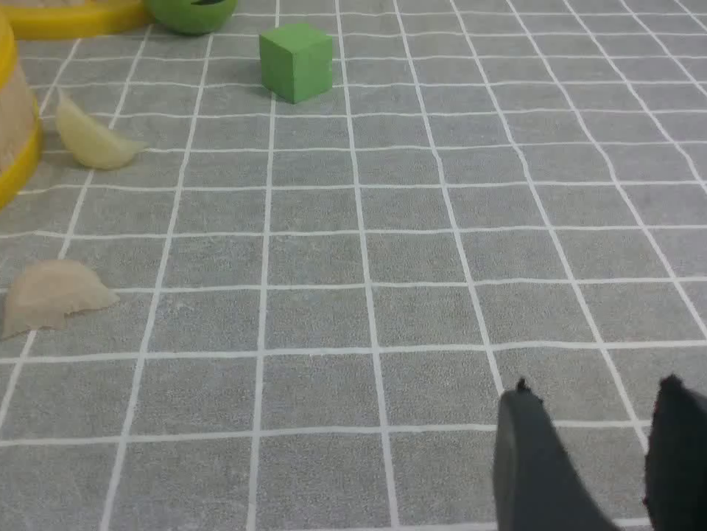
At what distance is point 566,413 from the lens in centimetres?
26.2

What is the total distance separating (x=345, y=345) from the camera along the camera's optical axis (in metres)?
0.284

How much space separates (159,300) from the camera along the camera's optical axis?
0.986 ft

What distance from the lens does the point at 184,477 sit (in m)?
0.235

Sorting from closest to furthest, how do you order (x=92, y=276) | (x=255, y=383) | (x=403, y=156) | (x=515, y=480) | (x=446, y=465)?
1. (x=515, y=480)
2. (x=446, y=465)
3. (x=255, y=383)
4. (x=92, y=276)
5. (x=403, y=156)

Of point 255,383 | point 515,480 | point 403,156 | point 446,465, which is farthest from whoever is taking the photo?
point 403,156

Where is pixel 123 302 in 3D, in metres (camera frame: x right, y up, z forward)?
(-0.104, -0.017, 0.300)

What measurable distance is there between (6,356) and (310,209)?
0.161 m

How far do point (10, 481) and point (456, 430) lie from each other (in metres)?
0.162

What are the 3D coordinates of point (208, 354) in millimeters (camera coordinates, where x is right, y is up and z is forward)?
(-61, -37, 278)

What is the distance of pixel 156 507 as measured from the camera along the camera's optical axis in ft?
0.743

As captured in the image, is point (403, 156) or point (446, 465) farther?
point (403, 156)

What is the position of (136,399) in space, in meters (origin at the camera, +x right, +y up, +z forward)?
(-0.085, -0.053, 0.260)

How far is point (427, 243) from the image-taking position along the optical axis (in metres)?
0.336

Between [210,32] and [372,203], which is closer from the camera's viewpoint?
[372,203]

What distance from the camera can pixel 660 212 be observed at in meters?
0.360

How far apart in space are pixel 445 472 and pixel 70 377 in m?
0.152

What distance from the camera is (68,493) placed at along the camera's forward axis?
22.9 cm

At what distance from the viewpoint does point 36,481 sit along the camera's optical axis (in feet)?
0.763

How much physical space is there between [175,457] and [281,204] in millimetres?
157

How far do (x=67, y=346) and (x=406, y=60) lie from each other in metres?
0.318

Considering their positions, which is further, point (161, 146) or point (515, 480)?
point (161, 146)

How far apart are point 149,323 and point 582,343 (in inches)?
7.38
